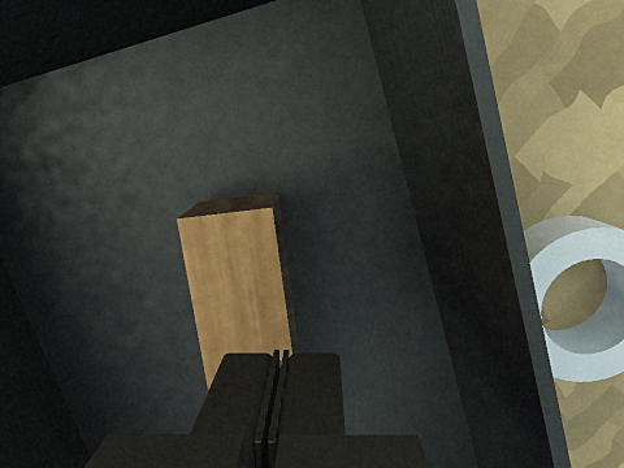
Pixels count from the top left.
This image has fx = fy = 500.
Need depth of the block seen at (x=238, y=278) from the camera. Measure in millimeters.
141
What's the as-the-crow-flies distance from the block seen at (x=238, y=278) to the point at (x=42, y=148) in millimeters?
79
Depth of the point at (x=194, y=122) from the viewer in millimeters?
160
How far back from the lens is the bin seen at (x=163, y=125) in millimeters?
160
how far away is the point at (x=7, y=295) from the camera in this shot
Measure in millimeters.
167
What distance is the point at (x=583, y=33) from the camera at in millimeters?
158
